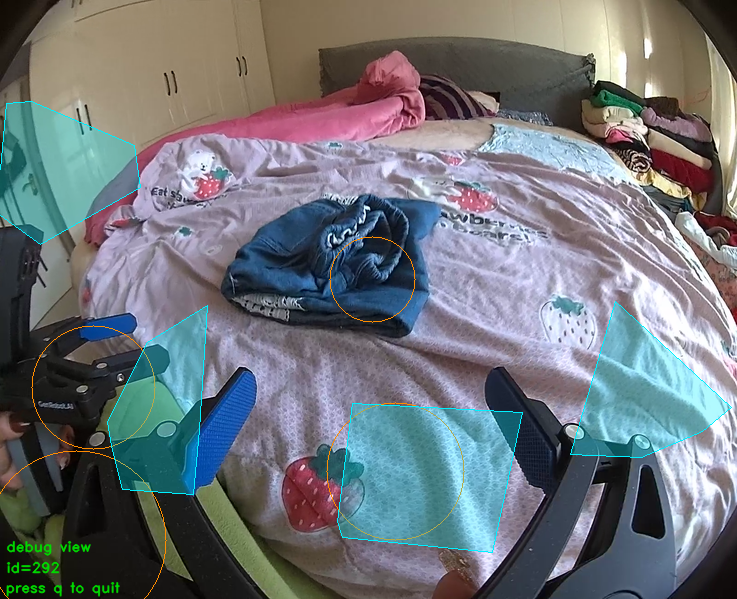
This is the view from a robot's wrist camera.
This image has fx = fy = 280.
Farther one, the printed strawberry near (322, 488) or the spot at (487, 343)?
That's the spot at (487, 343).

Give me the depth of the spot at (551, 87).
I'd say 1.211 meters.

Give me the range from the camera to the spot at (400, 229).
Roughly 0.274 meters.

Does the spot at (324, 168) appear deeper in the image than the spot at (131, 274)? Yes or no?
yes

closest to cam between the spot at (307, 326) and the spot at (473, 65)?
The spot at (307, 326), by the look of it.

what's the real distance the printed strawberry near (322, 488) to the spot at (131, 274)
Close to 0.446 meters.

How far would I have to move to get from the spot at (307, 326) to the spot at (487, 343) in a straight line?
I get 0.146 meters.

